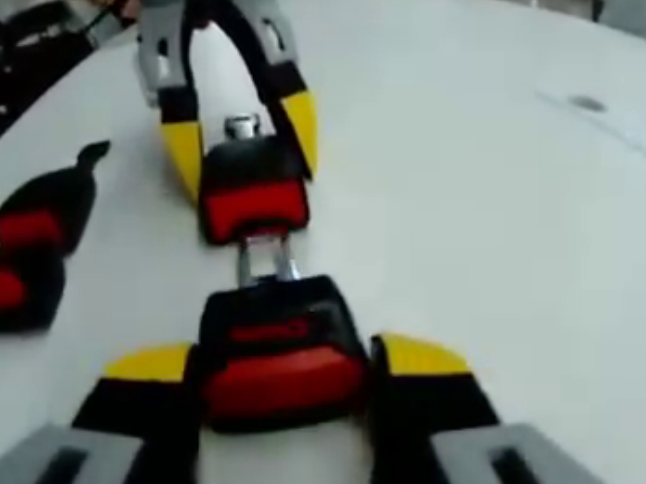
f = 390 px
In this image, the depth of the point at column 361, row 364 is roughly 106 mm.
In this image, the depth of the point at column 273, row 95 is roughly 197 mm.
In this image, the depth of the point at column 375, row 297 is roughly 155 mm.
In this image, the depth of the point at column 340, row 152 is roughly 248 mm.
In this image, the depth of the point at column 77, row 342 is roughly 138 mm.
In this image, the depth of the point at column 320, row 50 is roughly 477 mm.
